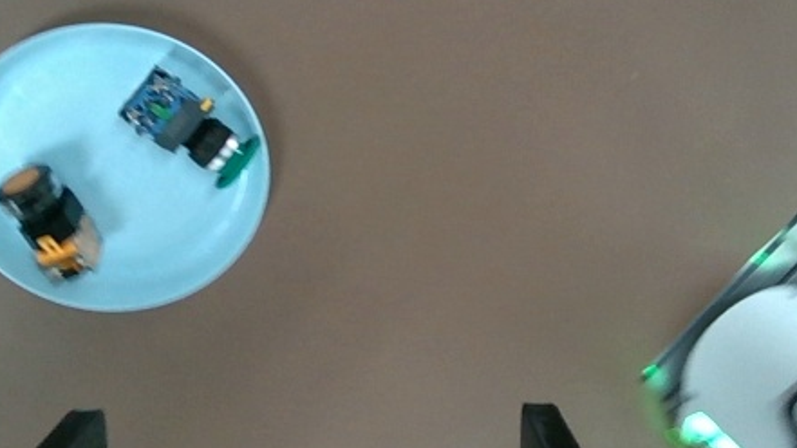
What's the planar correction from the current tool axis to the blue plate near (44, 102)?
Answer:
It's 17.8 centimetres to the left and 7.2 centimetres up in the gripper's frame.
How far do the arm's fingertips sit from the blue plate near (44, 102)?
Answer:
I estimate 31.8 centimetres.
